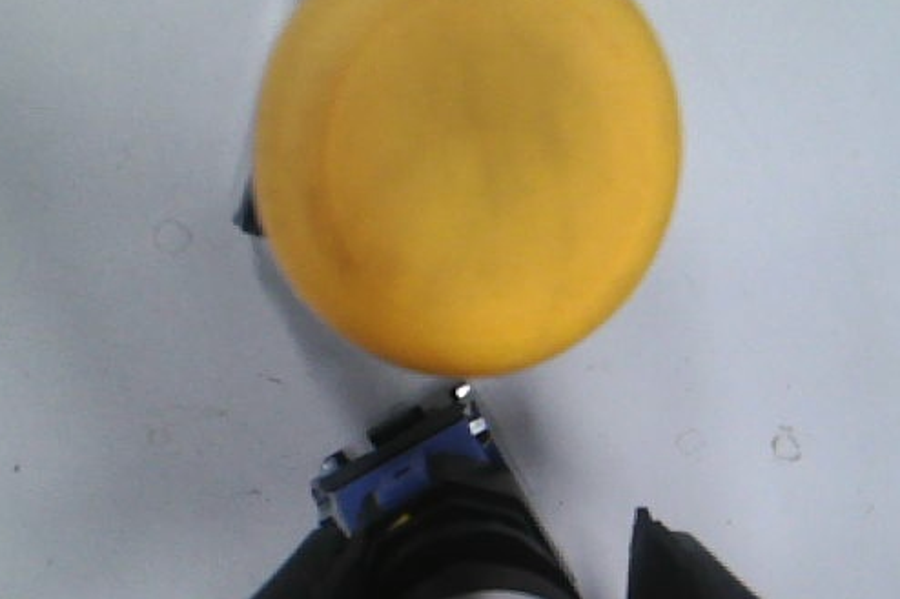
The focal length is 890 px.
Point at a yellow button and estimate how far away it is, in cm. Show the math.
Position in the image: (469, 148)
Endpoints: (255, 182), (676, 182)
Size in the image = 676 - 255 = 421 px
Actual size ≈ 3.7 cm
Depth = focal length * actual size / size in the image = 890 * 3.7 / 421 = 7.8 cm
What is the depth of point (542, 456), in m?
0.172
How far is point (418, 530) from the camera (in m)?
0.125
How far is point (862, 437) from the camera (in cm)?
19.7
